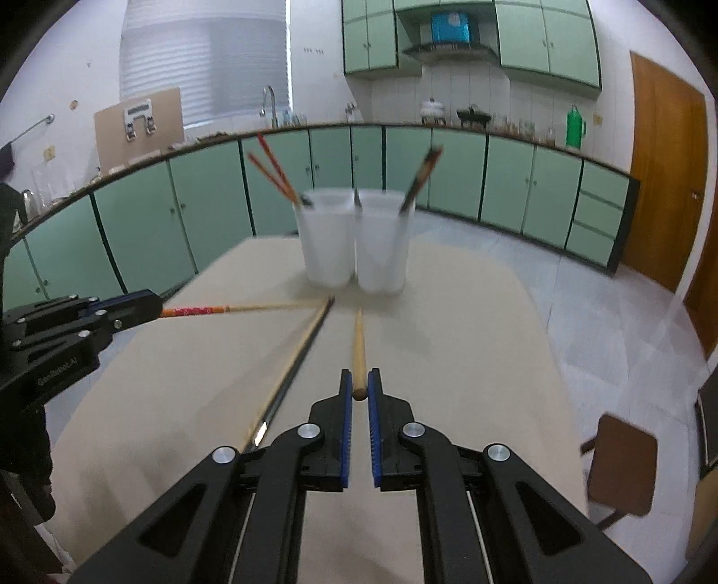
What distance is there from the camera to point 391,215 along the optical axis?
297 mm

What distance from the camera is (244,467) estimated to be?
2.67 inches

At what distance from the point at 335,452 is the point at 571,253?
2193 mm

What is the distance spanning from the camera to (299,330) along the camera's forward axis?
32.2cm

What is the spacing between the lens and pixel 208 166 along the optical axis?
1173 millimetres

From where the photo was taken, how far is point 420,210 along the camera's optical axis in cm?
230.3

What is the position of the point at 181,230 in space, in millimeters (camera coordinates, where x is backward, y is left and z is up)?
(-1208, 948, 404)

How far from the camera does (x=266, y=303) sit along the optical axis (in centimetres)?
36.7

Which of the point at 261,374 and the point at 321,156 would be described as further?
the point at 321,156

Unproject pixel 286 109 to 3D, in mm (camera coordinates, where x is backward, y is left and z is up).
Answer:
(-1837, 618, 1655)

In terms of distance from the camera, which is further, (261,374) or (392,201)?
(392,201)

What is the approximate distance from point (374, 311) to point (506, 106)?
254.1cm

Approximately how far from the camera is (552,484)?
14.9 cm

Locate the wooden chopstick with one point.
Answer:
(358, 355)

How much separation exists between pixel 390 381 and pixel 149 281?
1.472m

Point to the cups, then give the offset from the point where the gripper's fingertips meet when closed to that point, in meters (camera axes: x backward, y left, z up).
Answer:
[355, 238], offset (-0.211, 0.006, 0.121)

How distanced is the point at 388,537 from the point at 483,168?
2.184 metres

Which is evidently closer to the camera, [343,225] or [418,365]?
[418,365]

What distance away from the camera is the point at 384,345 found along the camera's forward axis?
0.299 metres
